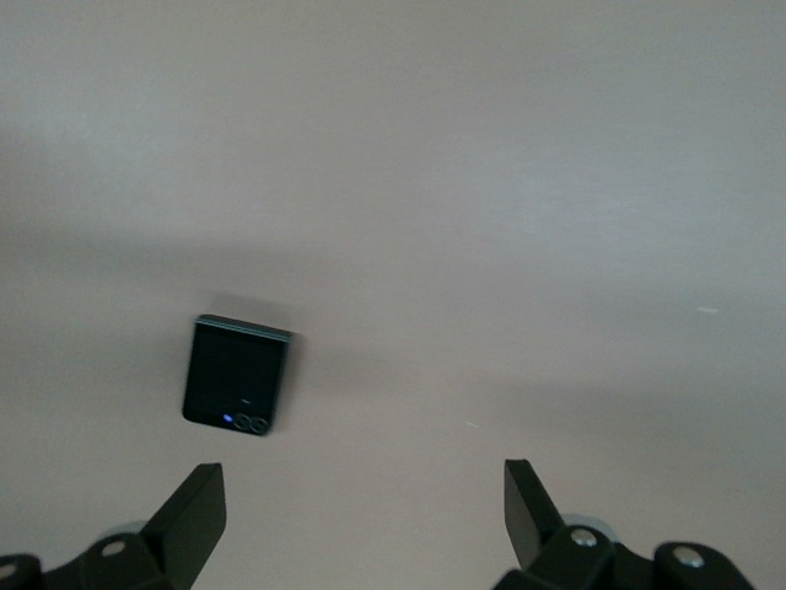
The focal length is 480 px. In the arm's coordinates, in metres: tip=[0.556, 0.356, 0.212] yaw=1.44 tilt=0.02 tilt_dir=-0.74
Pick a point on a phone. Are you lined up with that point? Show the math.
Phone: at (238, 357)
Where the gripper would land: (382, 338)
Gap right in the image ≈ -0.108 m
Gap up in the image ≈ -0.011 m
Image right, in the arm's axes = (cos(yaw), sin(yaw)) = (cos(1.44), sin(1.44)) = (0.130, 0.991)
Image up, in the arm's axes = (-sin(yaw), cos(yaw)) = (-0.991, 0.130)
Move = gap right · image right + gap up · image up = -0.108 · (0.130, 0.991) + (-0.011) · (-0.991, 0.130) = (-0.003, -0.108) m
Goal = tip + move = (0.556, 0.356) + (-0.003, -0.108) = (0.553, 0.248) m
Length of the move = √((-0.003)² + (-0.108)²) = 0.108 m
Lined up (within 0.02 m)? 0.108 ≥ 0.02, so no
